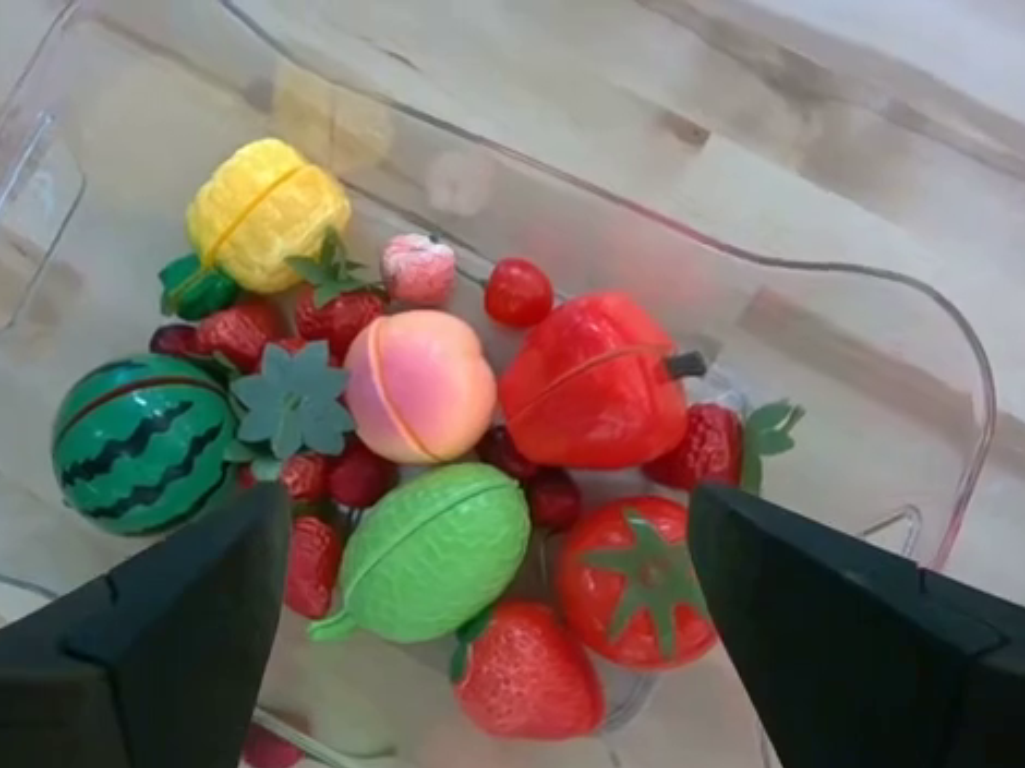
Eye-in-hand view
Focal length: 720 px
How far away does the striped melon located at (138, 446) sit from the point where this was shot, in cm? 22.2
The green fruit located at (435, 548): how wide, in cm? 5.2
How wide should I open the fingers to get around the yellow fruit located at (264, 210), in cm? 4.5
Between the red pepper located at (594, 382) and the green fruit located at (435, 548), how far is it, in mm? 72
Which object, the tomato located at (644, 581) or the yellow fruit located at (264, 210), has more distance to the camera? yellow fruit
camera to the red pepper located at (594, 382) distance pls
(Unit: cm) 22.0
